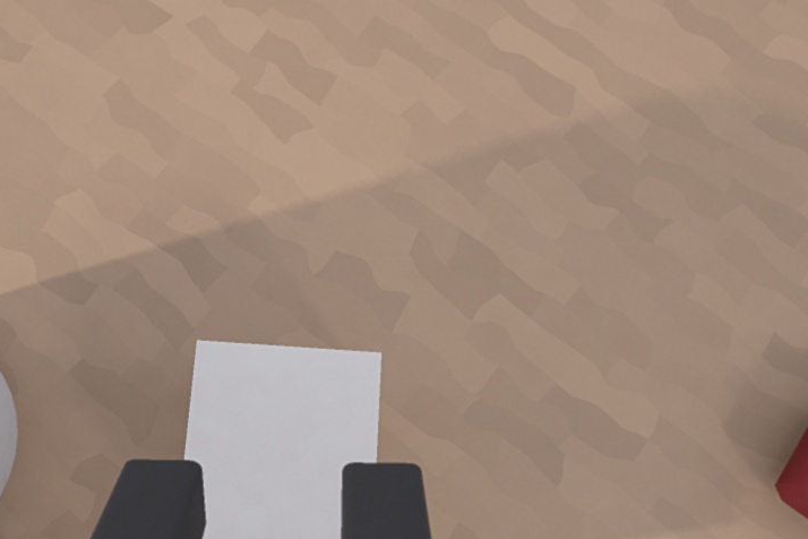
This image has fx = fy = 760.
### Where along the depth axis is the block, counting from the camera? (in inches) No need to be exact. Leave out the unit.
6

### Determine the axial distance between the fingertips and the spot at pixel (173, 322). (in inches) No need to be exact. Leave out the unit.
4

### How far away from the fingertips is the spot at pixel (420, 188)? (in inches) No need to be exact. Leave out the unit.
5

### Along the gripper's pointing direction, would the spot at pixel (384, 250) lie beyond a 2 inches advance?
yes

### gripper axis vs the block: inside 2 inches?
yes

### Is the gripper's aim off the spot at pixel (173, 322) by no more than 1 inch?
no

